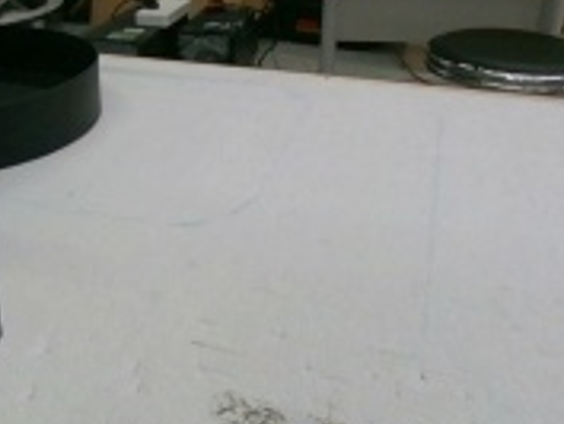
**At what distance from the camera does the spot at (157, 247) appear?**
About 250 millimetres

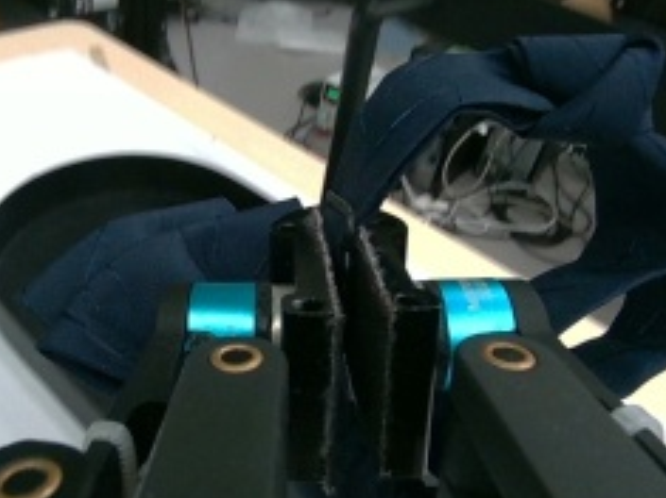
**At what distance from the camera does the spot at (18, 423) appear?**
About 249 millimetres

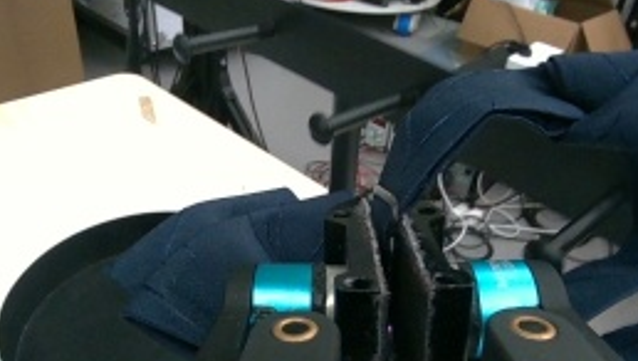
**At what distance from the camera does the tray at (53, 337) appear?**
About 294 millimetres

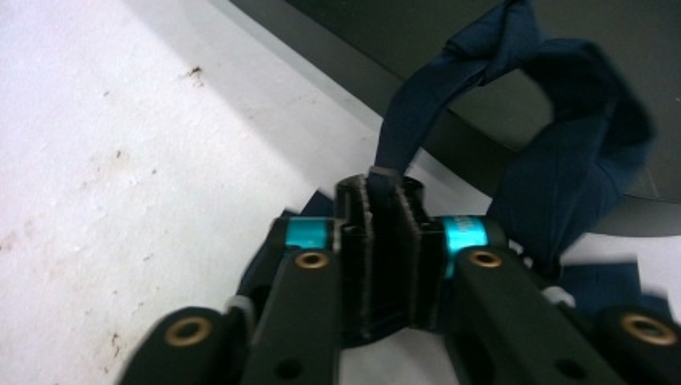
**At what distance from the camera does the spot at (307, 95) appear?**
About 146 millimetres

